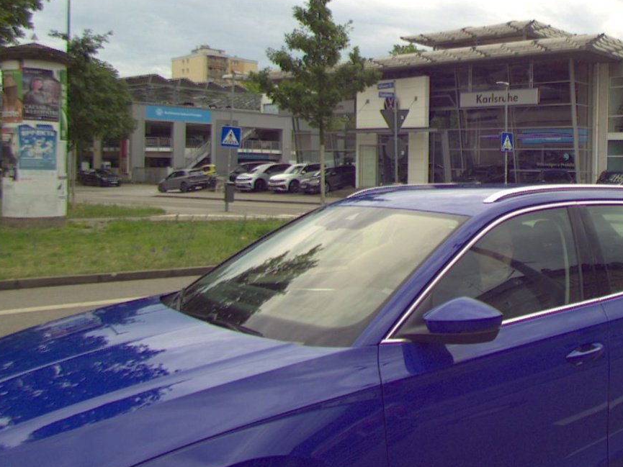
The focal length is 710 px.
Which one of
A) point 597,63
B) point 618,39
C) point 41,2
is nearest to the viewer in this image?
point 41,2

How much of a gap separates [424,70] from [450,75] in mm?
2426

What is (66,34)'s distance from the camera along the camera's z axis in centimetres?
2505

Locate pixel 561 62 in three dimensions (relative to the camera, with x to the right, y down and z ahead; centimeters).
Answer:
(1378, -907, 3733)

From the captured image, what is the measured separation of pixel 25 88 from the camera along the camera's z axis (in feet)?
59.0

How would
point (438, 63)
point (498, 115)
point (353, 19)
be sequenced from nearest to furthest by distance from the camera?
point (353, 19) < point (438, 63) < point (498, 115)

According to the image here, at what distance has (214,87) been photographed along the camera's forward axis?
77.3 metres

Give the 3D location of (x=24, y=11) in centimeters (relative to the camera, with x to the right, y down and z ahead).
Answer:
(-986, -757, 2686)

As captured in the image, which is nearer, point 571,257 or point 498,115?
point 571,257

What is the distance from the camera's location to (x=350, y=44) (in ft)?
53.7

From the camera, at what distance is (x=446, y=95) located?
38399 mm

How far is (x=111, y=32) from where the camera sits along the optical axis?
83.1 ft

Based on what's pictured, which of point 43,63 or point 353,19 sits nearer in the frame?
point 353,19

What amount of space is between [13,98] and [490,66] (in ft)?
95.1

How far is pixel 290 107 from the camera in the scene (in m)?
16.7

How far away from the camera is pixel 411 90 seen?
39096mm

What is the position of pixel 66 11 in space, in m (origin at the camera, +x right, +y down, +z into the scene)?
(-9.68, -8.72, 30.65)

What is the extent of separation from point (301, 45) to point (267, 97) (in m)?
1.40

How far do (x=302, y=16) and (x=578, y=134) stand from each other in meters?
24.1

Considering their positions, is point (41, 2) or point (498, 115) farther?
point (498, 115)

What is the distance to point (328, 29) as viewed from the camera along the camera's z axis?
54.1ft

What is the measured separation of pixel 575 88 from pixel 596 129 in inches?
106

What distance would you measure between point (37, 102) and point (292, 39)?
621cm
